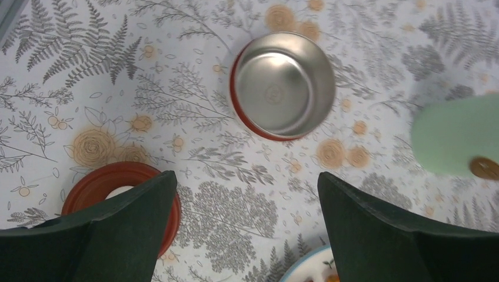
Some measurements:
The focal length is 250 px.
the white plate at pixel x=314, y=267 left-right relation to gripper: Right
the steel bowl at pixel x=283, y=85 depth along approach from the gripper tips: 17 centimetres
the steel bowl at pixel x=283, y=85 left/right from fingers: Right: 4 centimetres
